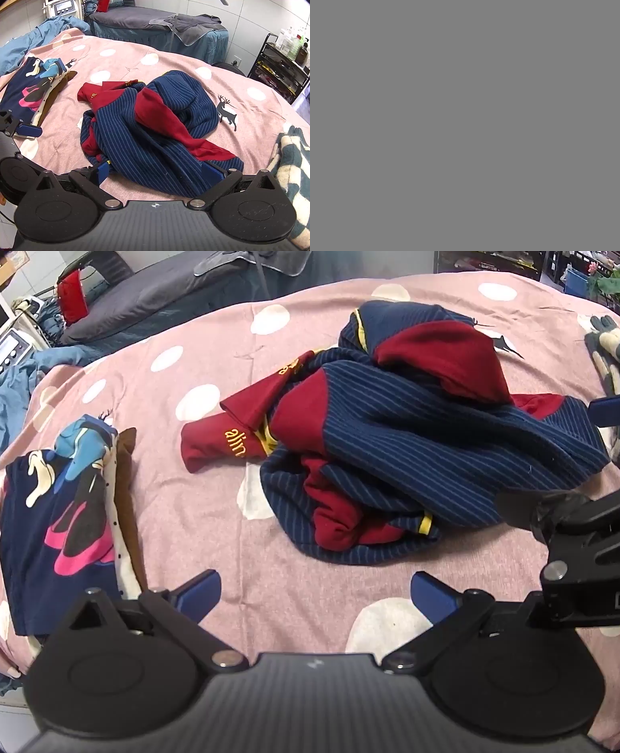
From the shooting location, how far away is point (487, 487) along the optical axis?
0.170 meters

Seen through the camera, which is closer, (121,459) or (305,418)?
(305,418)

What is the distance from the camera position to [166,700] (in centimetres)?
4.2

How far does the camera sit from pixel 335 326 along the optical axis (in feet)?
1.170

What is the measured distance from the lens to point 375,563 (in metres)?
0.210

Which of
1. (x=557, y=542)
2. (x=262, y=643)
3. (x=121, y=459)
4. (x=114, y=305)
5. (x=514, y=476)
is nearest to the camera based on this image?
(x=557, y=542)

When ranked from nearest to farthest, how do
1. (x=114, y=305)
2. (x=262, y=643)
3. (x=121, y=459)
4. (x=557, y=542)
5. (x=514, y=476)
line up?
(x=557, y=542) < (x=514, y=476) < (x=262, y=643) < (x=121, y=459) < (x=114, y=305)

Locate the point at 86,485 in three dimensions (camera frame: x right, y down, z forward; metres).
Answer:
(-0.211, -0.015, 0.222)

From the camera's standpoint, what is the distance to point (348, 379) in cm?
21.1

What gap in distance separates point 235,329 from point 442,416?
1.324 ft

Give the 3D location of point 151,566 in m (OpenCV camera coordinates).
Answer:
(-0.154, 0.062, 0.252)

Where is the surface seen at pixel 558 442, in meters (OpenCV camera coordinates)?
(0.180, -0.043, 0.156)

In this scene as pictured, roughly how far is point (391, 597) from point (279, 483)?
11.6cm

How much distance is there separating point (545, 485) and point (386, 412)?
130mm

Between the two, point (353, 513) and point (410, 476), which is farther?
point (353, 513)

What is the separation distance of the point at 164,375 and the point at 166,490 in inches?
9.28

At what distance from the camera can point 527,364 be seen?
9.24 inches

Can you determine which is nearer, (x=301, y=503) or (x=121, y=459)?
(x=301, y=503)

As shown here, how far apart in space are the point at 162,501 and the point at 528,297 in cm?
59.3

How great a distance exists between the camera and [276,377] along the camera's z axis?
29.4 centimetres

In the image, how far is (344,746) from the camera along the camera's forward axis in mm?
36

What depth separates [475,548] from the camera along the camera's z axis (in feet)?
0.620

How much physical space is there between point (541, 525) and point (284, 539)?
19.2 centimetres
